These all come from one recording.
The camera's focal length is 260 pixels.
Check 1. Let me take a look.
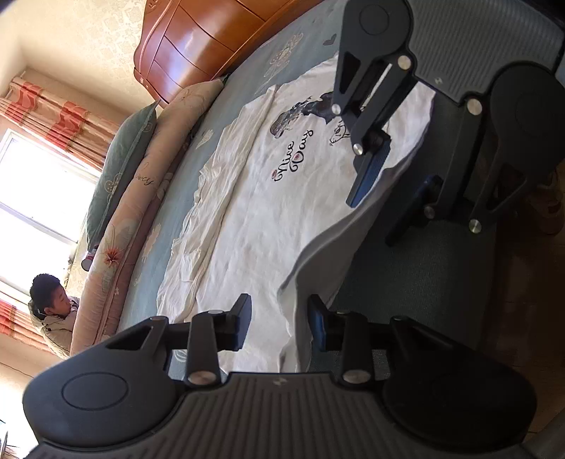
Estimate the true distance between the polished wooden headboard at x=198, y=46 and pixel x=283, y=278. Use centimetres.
About 129.6 cm.
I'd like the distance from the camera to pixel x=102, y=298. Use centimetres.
About 84.3 cm.
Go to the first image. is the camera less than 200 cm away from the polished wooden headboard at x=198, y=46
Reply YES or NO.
YES.
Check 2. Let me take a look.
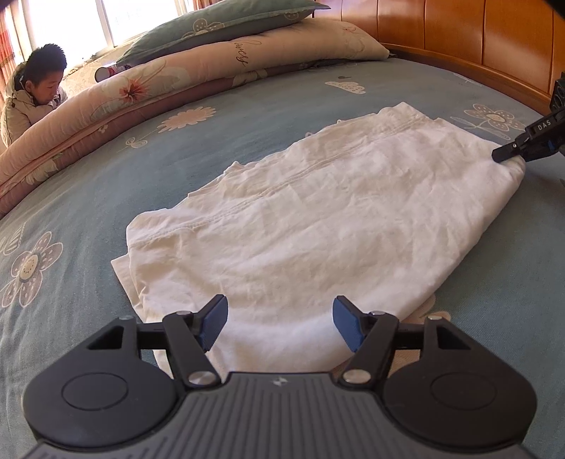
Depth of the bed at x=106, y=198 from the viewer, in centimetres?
About 37.6 cm.
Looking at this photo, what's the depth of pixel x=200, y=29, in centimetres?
About 63.8 cm.
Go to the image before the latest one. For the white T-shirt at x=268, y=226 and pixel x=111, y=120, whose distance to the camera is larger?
Pixel x=111, y=120.
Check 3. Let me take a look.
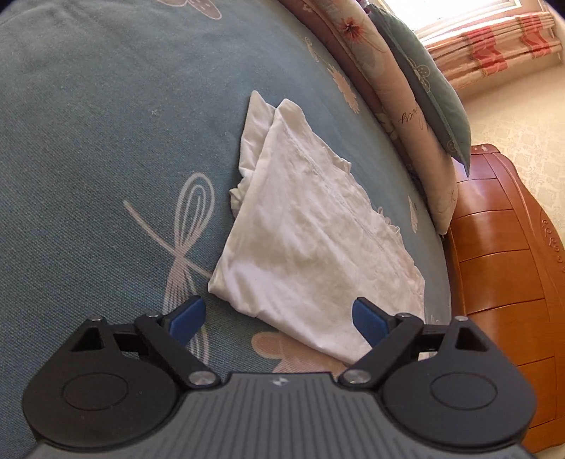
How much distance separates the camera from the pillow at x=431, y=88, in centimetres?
About 71.7 cm.
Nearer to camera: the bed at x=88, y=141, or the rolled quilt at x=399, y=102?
The bed.
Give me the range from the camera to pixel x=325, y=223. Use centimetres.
About 27.7 cm.
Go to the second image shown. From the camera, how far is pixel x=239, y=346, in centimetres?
About 15.0 cm.
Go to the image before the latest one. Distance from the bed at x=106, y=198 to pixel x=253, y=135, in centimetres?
About 27.8 cm.
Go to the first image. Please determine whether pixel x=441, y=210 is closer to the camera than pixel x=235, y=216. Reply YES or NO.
YES.
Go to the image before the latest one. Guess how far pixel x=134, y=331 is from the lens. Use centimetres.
About 8.0 cm.
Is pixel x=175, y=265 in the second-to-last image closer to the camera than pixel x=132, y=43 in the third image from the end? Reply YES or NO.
YES.
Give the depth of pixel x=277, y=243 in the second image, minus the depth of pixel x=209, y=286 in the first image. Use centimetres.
-12.6 cm.
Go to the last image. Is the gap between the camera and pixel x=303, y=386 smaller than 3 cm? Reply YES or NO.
NO.
